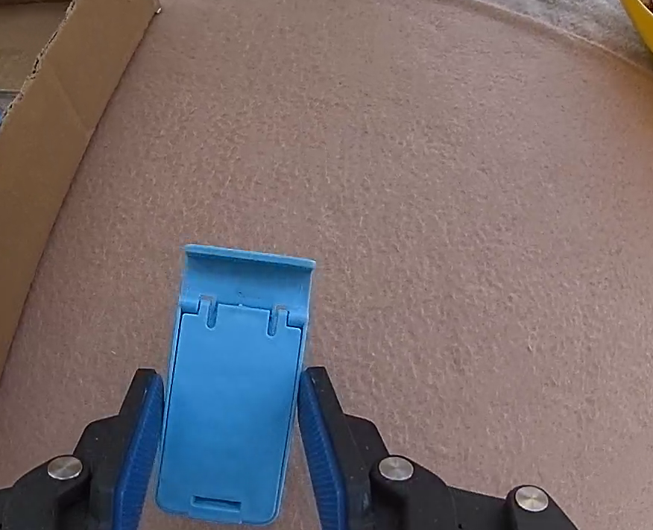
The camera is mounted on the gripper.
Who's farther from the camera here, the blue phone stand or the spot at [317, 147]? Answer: The spot at [317, 147].
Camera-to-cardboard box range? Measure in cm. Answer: 15 centimeters.
